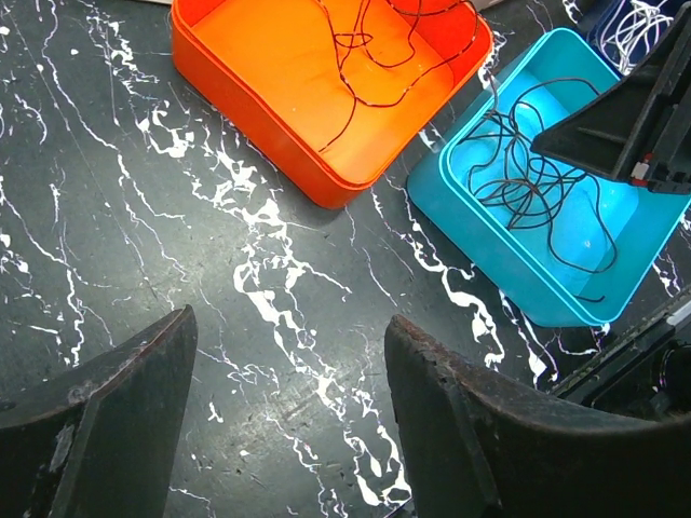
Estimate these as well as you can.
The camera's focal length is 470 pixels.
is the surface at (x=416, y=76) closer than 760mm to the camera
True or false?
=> True
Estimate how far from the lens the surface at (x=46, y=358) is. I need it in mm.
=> 286mm
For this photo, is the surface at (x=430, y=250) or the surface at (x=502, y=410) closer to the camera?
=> The surface at (x=502, y=410)
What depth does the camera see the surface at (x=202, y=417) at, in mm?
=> 313mm
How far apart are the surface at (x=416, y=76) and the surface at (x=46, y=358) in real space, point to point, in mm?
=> 363mm
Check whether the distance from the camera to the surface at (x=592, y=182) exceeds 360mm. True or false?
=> True
